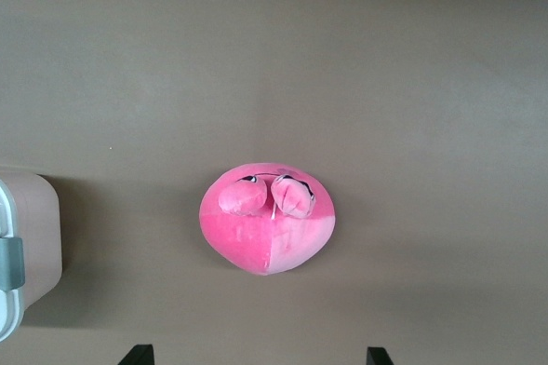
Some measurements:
> From the viewpoint of someone facing the lens, which side is the lid on when compared to the toy, right or left?
Right.
> Would a leftward sideways sweep of the gripper, in the camera's view, be the direction that could clip the lid?
Yes.
